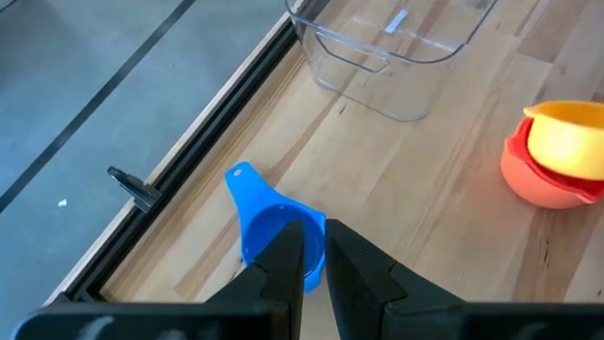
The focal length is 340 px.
(1) In a straight line, how far is the yellow plastic measuring cup located at (572, 129) from the fingertips, in millimetres? Format: JSON
Solution: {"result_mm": 231}
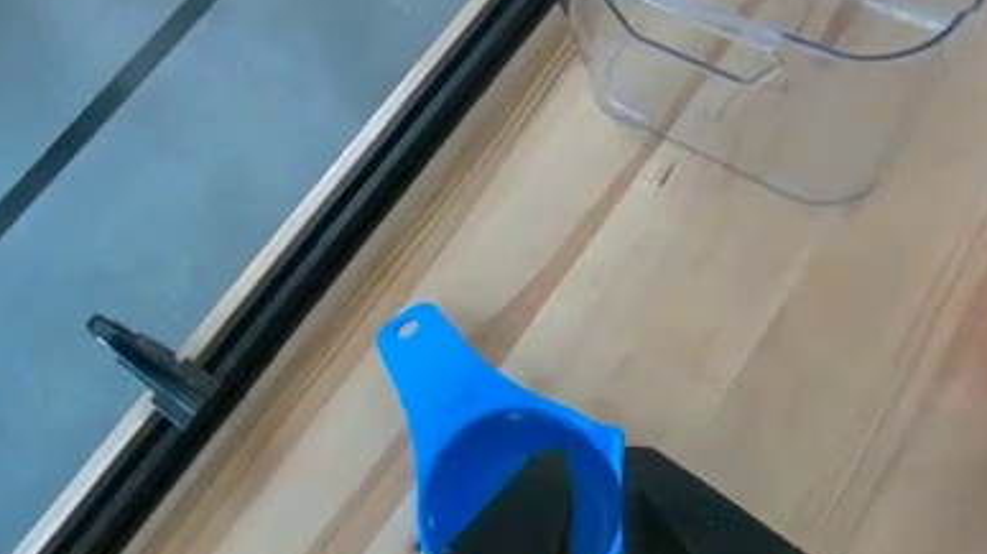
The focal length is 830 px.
(2) In a straight line, how far is the blue cup located at (485, 425) from the fingertips, in millimetres? Format: JSON
Solution: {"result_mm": 199}
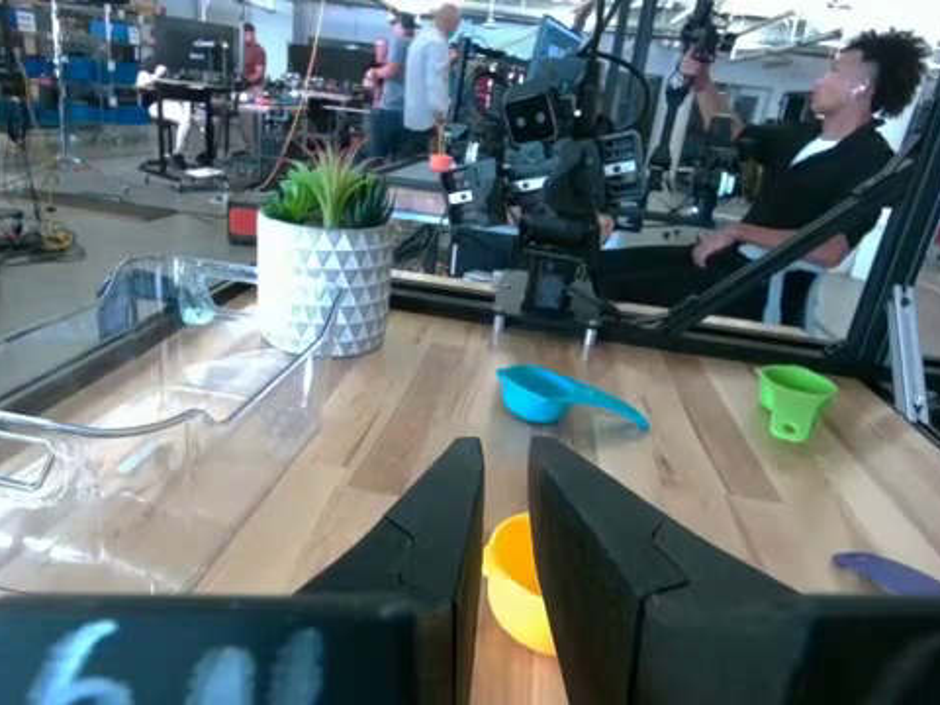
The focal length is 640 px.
(3) In a straight line, how far is the yellow cup located at (516, 600) from the fingertips, in millimetres? Format: JSON
Solution: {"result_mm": 208}
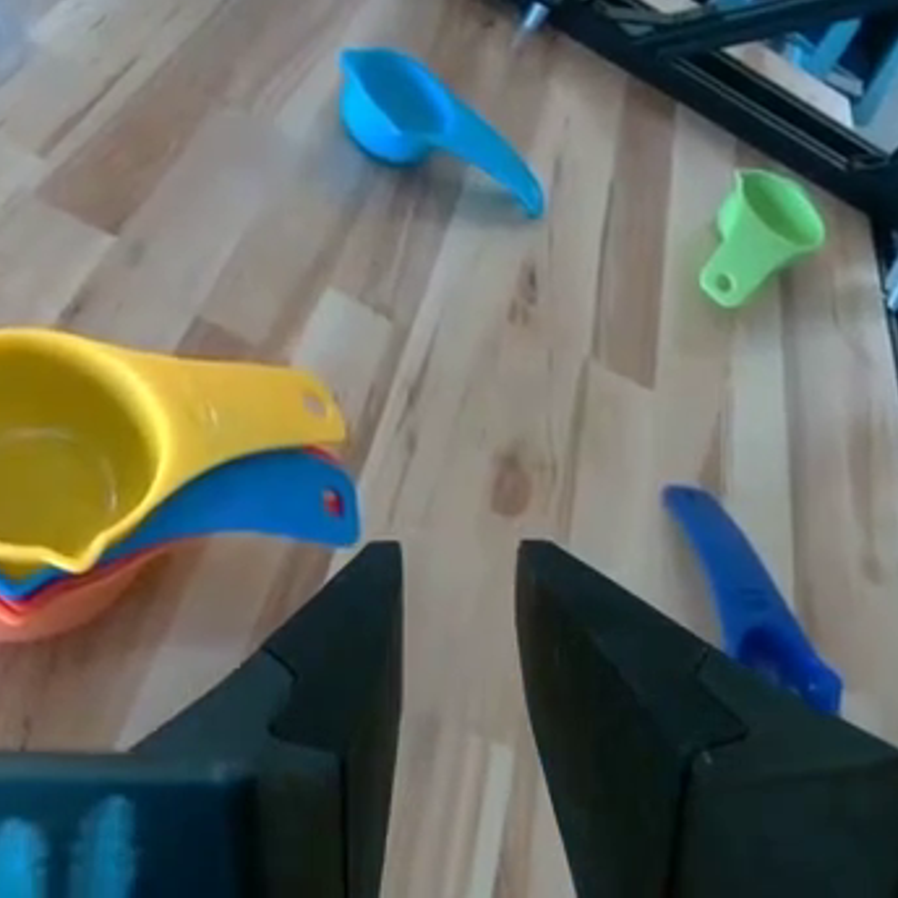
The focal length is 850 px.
(4) In a straight line, how far is the yellow measuring cup located at (48, 429) from the fingertips, in millimetres? Format: JSON
Solution: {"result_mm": 193}
